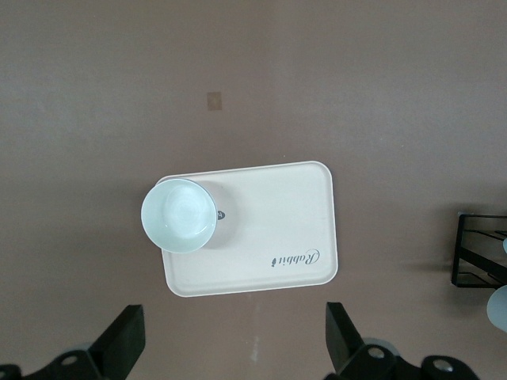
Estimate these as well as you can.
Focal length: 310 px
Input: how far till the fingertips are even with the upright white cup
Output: 14.1in
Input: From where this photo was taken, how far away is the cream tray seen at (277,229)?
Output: 21.2in
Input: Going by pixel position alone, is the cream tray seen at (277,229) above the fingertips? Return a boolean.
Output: true
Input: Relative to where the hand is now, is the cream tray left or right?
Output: right
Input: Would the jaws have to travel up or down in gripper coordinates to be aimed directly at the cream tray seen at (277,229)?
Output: down
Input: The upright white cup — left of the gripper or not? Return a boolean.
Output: true
